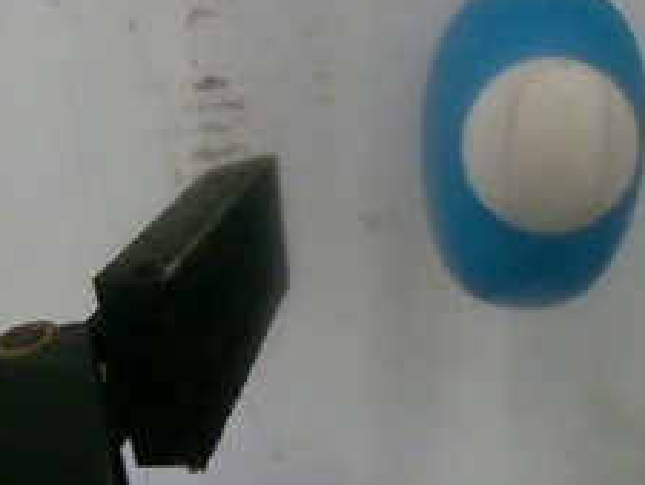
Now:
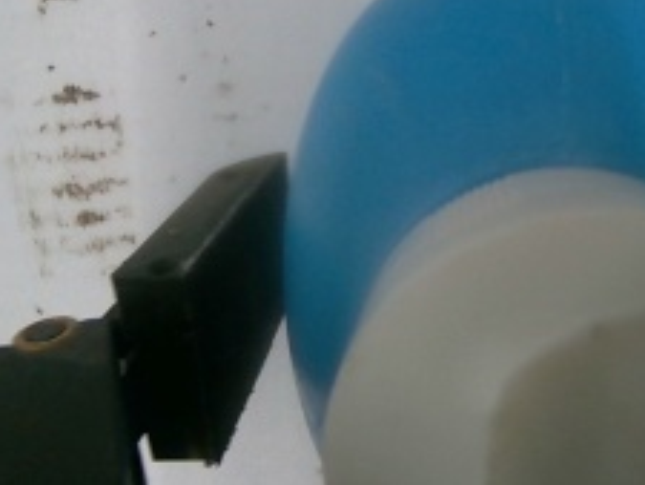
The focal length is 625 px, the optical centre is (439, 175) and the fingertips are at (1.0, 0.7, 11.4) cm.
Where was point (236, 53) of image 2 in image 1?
[329, 52]
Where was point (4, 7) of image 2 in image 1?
[164, 21]
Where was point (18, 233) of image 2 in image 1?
[165, 187]
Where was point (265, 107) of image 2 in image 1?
[349, 92]
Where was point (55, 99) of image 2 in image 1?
[197, 86]
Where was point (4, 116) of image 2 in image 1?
[159, 100]
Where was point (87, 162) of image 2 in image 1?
[217, 133]
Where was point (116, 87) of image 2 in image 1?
[241, 78]
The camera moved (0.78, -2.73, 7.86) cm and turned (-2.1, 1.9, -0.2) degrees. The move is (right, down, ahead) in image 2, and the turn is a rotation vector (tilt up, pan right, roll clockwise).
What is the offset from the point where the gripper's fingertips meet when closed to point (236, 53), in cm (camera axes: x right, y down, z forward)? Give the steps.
Match in image 1: (329, 52)
Lens distortion: small
Corrected for the turn = (329, 52) rotated by (2.1, -1.9, 0.2) degrees = (307, 27)
Parallax in x = 307 - 236 = 71 px
Pixels from centre = 307 - 439 = -132 px
Depth = (focal length × move right - pixels from centre × move ahead) / parallax = (625 × 0.78 - (-132) × 7.86) / 71 = (487.5 - (-1037.52)) / 71 = 1525.02 / 71 = 21.5 cm
Right of the camera = (x - centre x) × depth / focal length = (236 - 439) × 21.5 / 625 = -7.0 cm
Down from the camera = (y - centre y) × depth / focal length = (53 - 175) × 21.5 / 625 = -4.2 cm
From the fingertips = (right, down, depth) - fingertips = (-7.0, -4.2, 21.5) - (1.0, 0.7, 11.4) = (-8.0, -4.9, 10.1) cm
Between the fingers? no
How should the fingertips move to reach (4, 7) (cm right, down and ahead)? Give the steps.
Match in image 1: (164, 21)
Lens distortion: small
Corrected for the turn = (164, 21) rotated by (2.1, -1.9, 0.2) degrees = (137, -7)
Parallax in x = 137 - 4 = 133 px
Pixels from centre = 137 - 439 = -302 px
Depth = (focal length × move right - pixels from centre × move ahead) / parallax = (625 × 0.78 - (-302) × 7.86) / 133 = (487.5 - (-2373.72)) / 133 = 2861.22 / 133 = 21.5 cm
Right of the camera ≈ -15.2 cm
Down from the camera ≈ -5.9 cm
From the fingertips = (right, down, depth) - fingertips = (-15.2, -5.9, 21.5) - (1.0, 0.7, 11.4) = (-16.2, -6.6, 10.1) cm
Between the fingers? no
